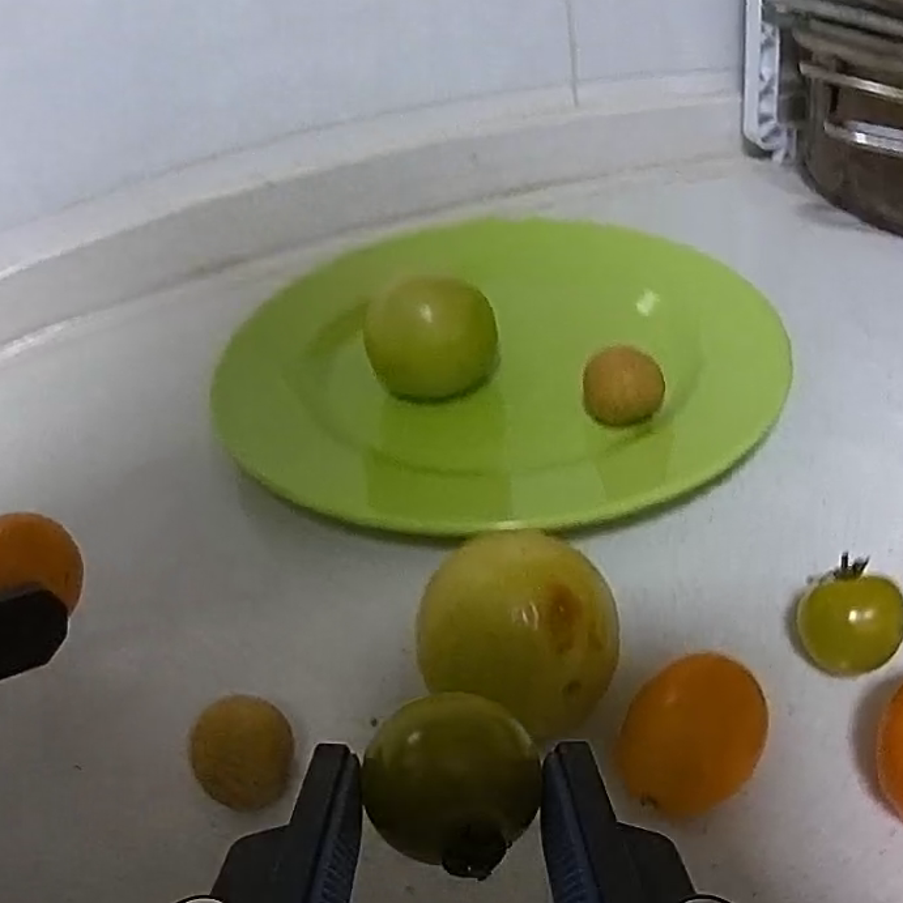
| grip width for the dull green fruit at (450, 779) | 3 cm |
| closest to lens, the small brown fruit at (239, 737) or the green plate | The small brown fruit |
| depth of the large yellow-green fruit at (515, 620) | 17 cm |
